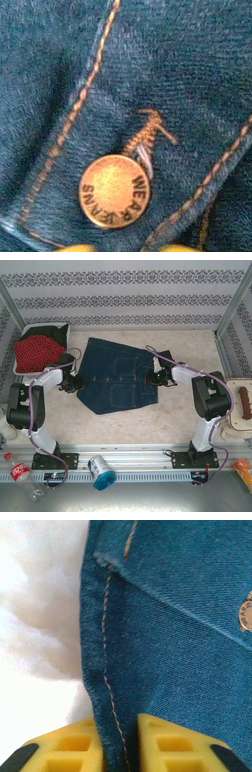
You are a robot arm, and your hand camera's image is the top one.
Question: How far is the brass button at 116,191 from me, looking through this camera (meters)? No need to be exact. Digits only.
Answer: 0.09

